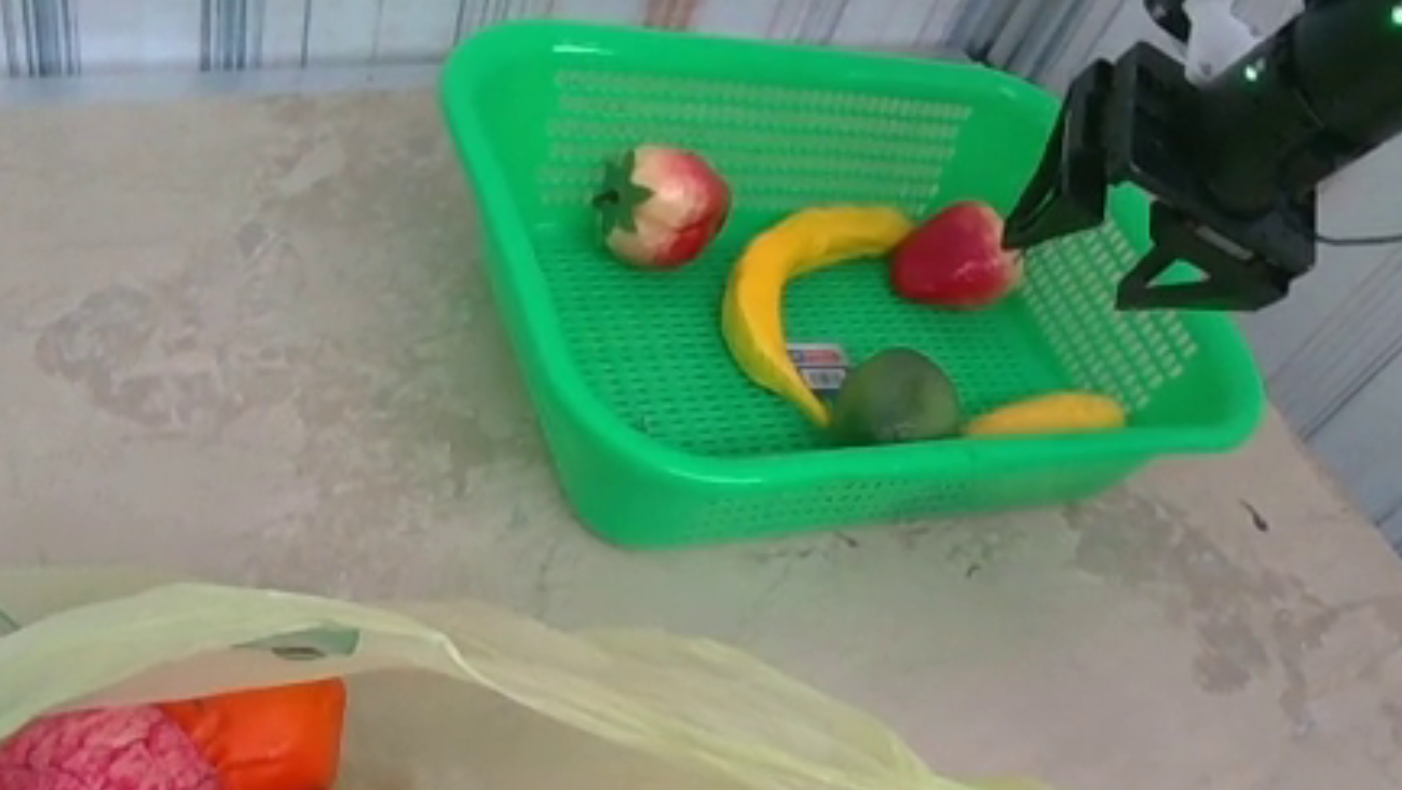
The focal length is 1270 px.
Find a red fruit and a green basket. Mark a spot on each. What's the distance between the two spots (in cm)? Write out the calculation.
Red fruit: at (956, 260), depth ≈ 67.9 cm
Green basket: at (885, 137), depth ≈ 68.5 cm
Offset in the image plane ≈ 7.8 cm
Depth offset = 68.5 - 67.9 = 0.6 cm
Total distance = sqrt(offset in the image plane^2 + depth offset^2) = sqrt(7.8^2 + 0.6^2) = 7.8 cm
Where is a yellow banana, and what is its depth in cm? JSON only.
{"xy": [827, 234], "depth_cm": 66.6}
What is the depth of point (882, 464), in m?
0.501
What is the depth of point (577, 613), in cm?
51.7
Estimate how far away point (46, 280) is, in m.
0.511
